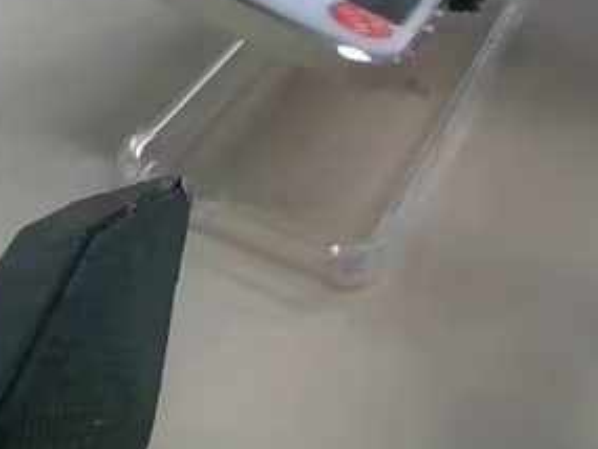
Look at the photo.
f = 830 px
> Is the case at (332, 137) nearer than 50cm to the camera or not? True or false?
true
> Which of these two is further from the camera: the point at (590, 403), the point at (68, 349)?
the point at (590, 403)
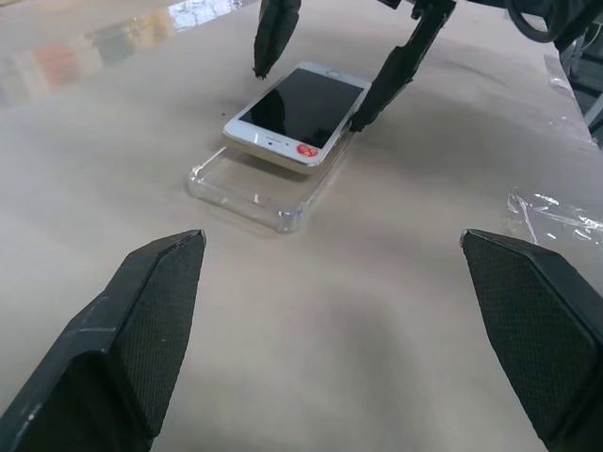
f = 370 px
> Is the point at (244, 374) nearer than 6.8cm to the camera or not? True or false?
false
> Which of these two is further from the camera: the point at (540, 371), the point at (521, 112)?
the point at (521, 112)
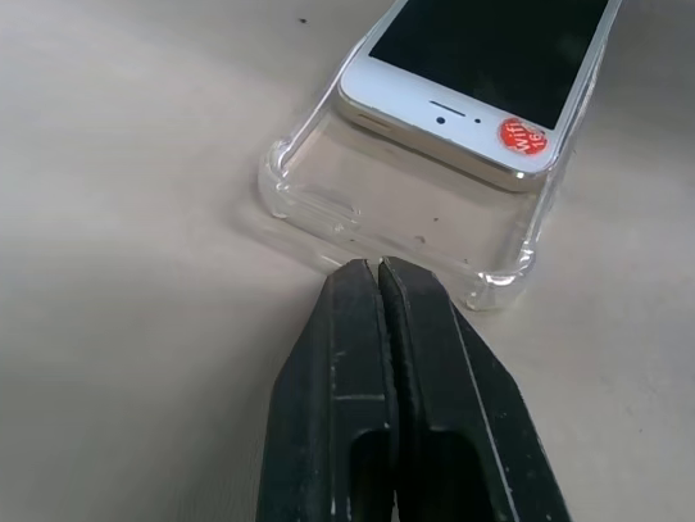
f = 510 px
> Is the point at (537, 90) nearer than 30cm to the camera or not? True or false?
true
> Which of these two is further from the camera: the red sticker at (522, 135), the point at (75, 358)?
the red sticker at (522, 135)
